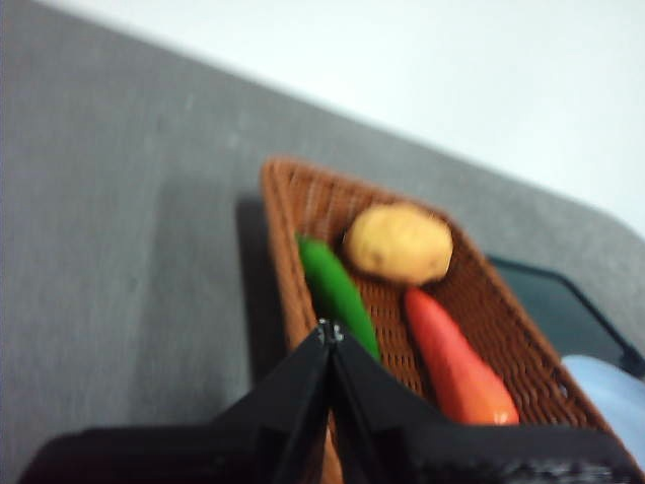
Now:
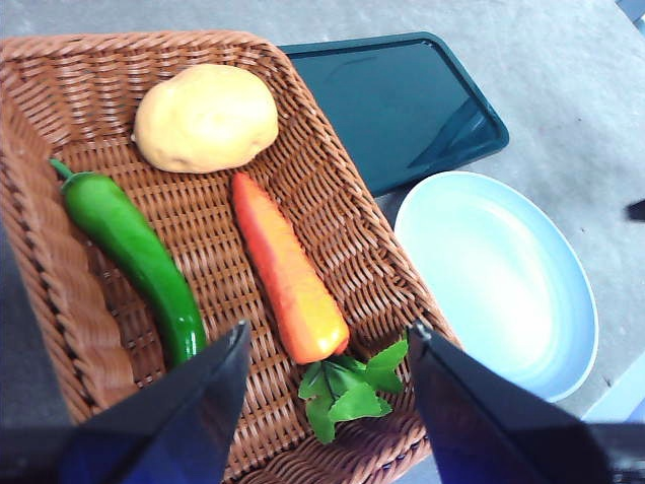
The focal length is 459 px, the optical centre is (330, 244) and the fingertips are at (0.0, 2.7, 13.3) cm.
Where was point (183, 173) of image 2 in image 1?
[370, 274]
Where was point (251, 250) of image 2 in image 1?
[419, 337]
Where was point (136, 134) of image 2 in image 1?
[348, 236]
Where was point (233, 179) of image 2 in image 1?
[407, 289]
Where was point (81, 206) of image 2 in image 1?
[306, 255]
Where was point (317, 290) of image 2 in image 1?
[488, 376]
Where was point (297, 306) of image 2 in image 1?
[469, 378]
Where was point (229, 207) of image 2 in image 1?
[399, 310]
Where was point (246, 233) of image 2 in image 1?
[417, 324]
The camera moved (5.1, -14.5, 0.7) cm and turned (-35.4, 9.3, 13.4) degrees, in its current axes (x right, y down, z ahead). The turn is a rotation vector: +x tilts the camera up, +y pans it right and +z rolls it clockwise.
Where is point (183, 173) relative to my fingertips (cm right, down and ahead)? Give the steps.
In image 1: (370, 274)
Lens distortion: small
Without the rotation = (370, 274) rotated by (35.4, -9.3, -13.4) degrees = (263, -39)
Disparity in y = -39 - 173 = -212 px
Pixels from centre = -39 - 244 = -283 px
Depth = (focal length * move down - pixels from centre * move ahead) / disparity = (459 * (-14.5) - (-283) * 0.7) / (-212) = (-6655.5 - (-198.1)) / (-212) = -6457.4 / (-212) = 30.5 cm
Right of the camera = (x - centre x) * depth / focal length = (183 - 330) * 30.5 / 459 = -9.8 cm
Down from the camera = (y - centre y) * depth / focal length = (173 - 244) * 30.5 / 459 = -4.7 cm
From the fingertips = (right, down, depth) - fingertips = (-9.8, -4.7, 30.5) - (0.0, 2.7, 13.3) = (-9.8, -7.4, 17.2) cm
Would closing now pinch that exact spot? no
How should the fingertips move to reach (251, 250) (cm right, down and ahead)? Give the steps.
In image 1: (419, 337)
Lens distortion: small
Without the rotation = (419, 337) rotated by (35.4, -9.3, -13.4) degrees = (330, 27)
Disparity in y = 27 - 250 = -223 px
Pixels from centre = 27 - 244 = -217 px
Depth = (focal length * move down - pixels from centre * move ahead) / disparity = (459 * (-14.5) - (-217) * 0.7) / (-223) = (-6655.5 - (-151.9)) / (-223) = -6503.6 / (-223) = 29.2 cm
Right of the camera = (x - centre x) * depth / focal length = (251 - 330) * 29.2 / 459 = -5.0 cm
Down from the camera = (y - centre y) * depth / focal length = (250 - 244) * 29.2 / 459 = 0.4 cm
From the fingertips = (right, down, depth) - fingertips = (-5.0, 0.4, 29.2) - (0.0, 2.7, 13.3) = (-5.0, -2.3, 15.9) cm
Would closing now pinch that exact spot? no
